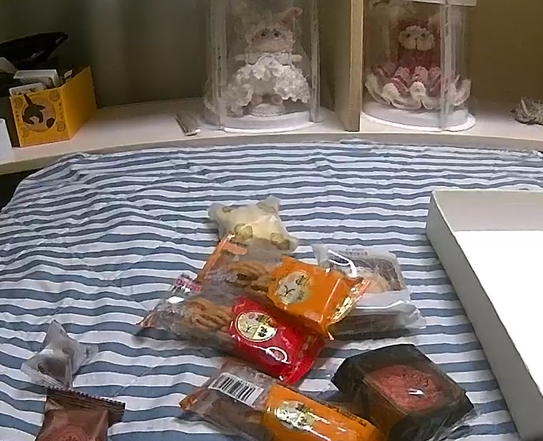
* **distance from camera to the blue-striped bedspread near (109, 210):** 54.9 centimeters
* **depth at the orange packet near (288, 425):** 29.8 centimeters
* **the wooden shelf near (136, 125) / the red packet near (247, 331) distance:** 53.2 centimeters
